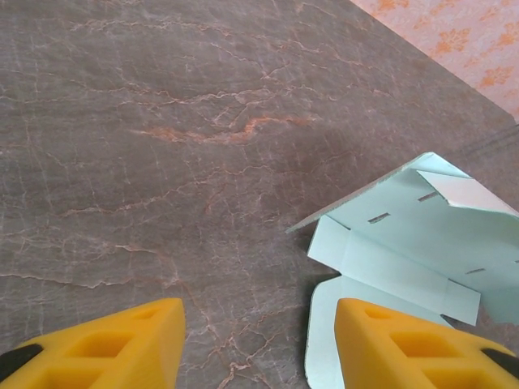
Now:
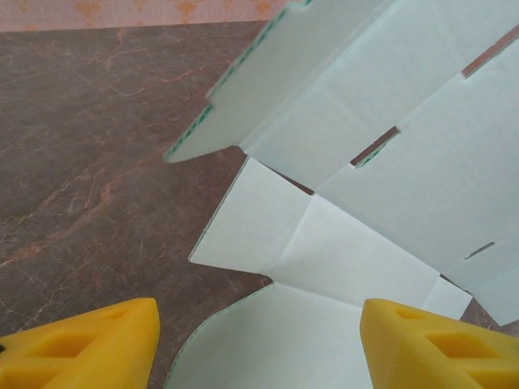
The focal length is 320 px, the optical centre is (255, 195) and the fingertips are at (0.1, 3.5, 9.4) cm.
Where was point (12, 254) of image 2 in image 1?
[152, 128]
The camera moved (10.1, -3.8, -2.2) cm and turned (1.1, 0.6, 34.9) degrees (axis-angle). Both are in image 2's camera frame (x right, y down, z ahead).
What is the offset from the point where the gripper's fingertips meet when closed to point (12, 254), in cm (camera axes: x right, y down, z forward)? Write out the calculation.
Same point in image 1: (152, 128)
Lens distortion: small
Without the rotation = (152, 128) rotated by (-1.1, -0.6, -34.9) degrees = (131, 206)
Shift in x = 131 − 12 = 119 px
Pixels from centre = 131 − 255 = -124 px
Depth = (focal length × move right − pixels from centre × move ahead) ÷ shift = (320 × 10.1 − (-124) × (-2.2)) ÷ 119 = (3232 − 272.8) ÷ 119 = 2959.2 ÷ 119 = 24.9 cm
Right of the camera ≈ -19.2 cm
Down from the camera ≈ 4.6 cm
Offset = (right, down, depth) − fingertips = (-19.2, 4.6, 24.9) − (0.1, 3.5, 9.4) = (-19.3, 1.1, 15.5) cm
Would the fingertips close on that exact spot? no
